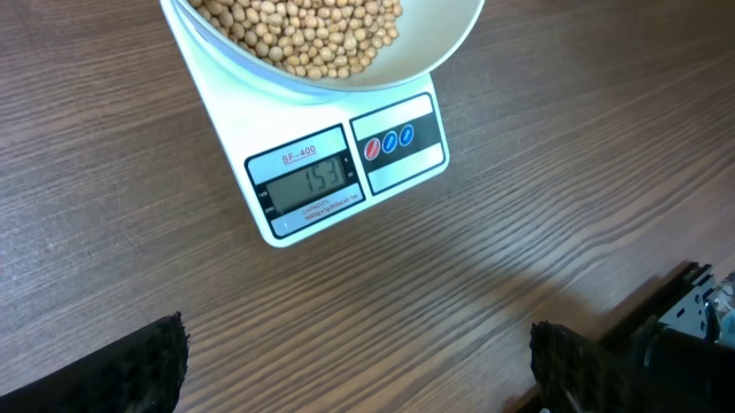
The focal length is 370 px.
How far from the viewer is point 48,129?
0.651ft

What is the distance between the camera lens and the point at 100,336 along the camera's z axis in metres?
0.21

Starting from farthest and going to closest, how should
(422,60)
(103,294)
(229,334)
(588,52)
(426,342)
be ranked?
(588,52), (426,342), (229,334), (103,294), (422,60)

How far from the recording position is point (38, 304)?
20.1 cm

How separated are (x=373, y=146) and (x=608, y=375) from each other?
0.20 metres

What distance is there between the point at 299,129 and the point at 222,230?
81 mm

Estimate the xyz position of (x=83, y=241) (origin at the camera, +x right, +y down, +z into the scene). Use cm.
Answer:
(-16.1, 1.9, 20.8)

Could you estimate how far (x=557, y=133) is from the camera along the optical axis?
35.7cm

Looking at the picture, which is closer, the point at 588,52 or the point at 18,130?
the point at 18,130

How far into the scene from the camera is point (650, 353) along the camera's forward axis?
1.227 ft

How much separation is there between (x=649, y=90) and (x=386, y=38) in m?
0.36

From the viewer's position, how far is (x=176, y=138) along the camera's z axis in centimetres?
22.4

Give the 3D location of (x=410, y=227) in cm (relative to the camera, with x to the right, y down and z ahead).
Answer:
(3.3, 1.6, 29.6)

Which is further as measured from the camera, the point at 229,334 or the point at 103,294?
the point at 229,334

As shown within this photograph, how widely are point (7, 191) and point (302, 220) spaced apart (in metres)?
0.15

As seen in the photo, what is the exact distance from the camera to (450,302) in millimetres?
317

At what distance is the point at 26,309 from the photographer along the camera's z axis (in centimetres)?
19.9

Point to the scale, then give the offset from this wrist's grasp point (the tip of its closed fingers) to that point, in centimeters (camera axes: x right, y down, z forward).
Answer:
(333, 172), offset (-2.2, -5.7, 15.2)
